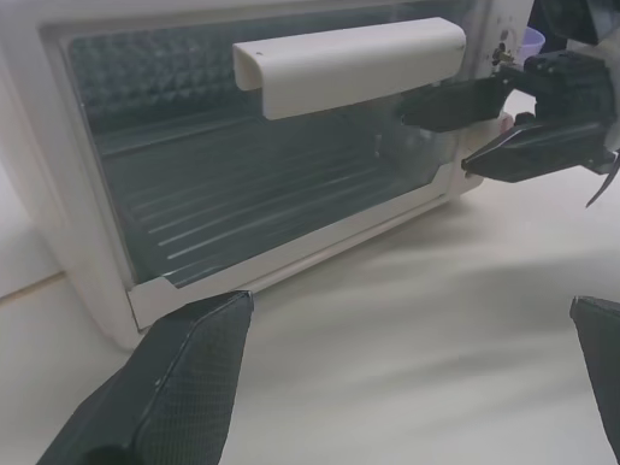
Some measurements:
Ignore everything else; how wide is the cream handle bar, in metres? Return JSON.
=> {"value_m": 0.03}
